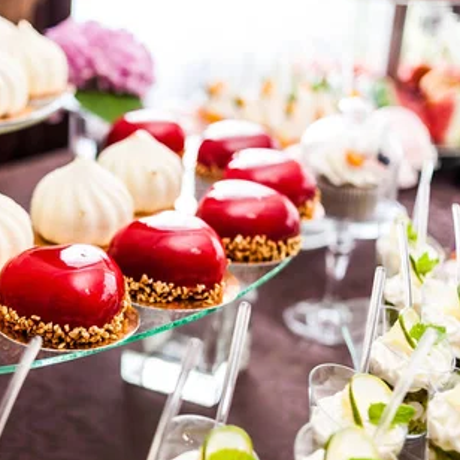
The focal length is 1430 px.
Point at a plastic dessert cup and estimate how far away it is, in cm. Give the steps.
Pixel: (344, 406)
Edge pixels: (308, 378), (399, 450)
Apparent span = sqrt((399 - 308)^2 + (450 - 378)^2) = 116 px
Real span: about 5.6 cm
Distance = focal length * real span / apparent span = 1430 * 5.6 / 116 = 69.0 cm
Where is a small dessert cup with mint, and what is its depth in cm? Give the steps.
Pixel: (399, 357)
Edge pixels: (392, 308), (424, 433)
Apparent span = sqrt((424 - 392)^2 + (433 - 308)^2) = 129 px
Real span: about 6.6 cm
Distance = focal length * real span / apparent span = 1430 * 6.6 / 129 = 73.2 cm
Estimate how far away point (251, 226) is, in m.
0.79
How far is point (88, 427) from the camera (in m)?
0.84
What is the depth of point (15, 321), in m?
0.69
